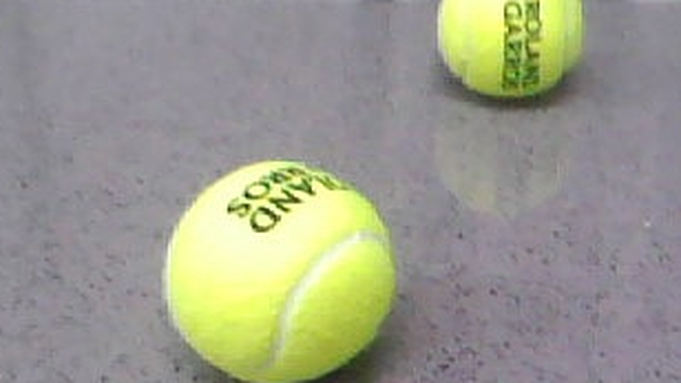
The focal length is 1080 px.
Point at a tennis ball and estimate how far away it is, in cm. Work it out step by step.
Pixel: (277, 268)
Endpoints: (177, 222), (381, 324)
Span in the image = √((381 - 177)² + (324 - 222)²) = 228 px
Actual span ≈ 6.7 cm
Depth = focal length × actual span / span in the image = 1080 × 6.7 / 228 = 31.7 cm
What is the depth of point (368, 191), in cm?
44.4
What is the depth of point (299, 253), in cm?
30.4
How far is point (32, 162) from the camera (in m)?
0.461
